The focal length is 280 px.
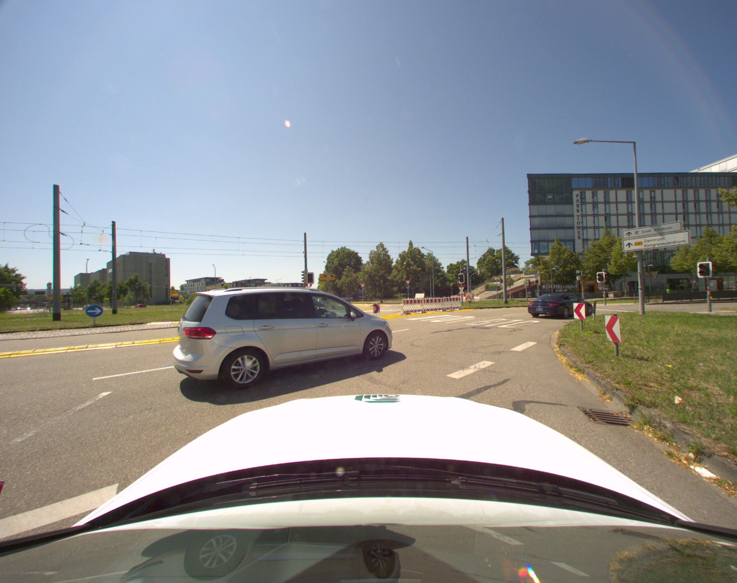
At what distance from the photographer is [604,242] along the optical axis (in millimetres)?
50760

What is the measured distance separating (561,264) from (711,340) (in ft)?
171

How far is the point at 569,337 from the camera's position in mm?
7693

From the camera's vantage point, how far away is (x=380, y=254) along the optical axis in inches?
2385

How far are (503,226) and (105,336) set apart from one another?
29.9 m

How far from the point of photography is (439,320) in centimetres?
1455

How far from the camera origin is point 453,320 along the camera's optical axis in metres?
14.5

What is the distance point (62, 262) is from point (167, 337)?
22576 millimetres

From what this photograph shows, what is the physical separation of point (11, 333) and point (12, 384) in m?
10.6

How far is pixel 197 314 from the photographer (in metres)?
4.18

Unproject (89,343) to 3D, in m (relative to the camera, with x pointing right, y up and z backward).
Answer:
(-9.09, -1.70, -8.83)

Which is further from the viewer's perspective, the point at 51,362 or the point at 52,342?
the point at 52,342

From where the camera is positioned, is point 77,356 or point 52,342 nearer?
point 77,356

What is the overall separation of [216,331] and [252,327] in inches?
20.7

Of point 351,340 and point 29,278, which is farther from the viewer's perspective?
point 29,278

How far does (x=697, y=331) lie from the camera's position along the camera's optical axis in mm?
8688

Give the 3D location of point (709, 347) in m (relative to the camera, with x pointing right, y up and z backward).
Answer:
(7.80, -1.31, -6.41)

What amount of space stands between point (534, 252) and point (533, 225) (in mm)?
6217

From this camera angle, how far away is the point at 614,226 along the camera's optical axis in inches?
2568

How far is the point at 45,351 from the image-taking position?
24.5 feet

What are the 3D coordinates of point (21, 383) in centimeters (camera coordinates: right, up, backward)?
(-626, -164, -491)

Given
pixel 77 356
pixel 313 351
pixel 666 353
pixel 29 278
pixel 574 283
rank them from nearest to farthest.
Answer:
pixel 313 351
pixel 666 353
pixel 77 356
pixel 574 283
pixel 29 278

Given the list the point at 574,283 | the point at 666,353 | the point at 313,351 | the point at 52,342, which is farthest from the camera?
the point at 574,283
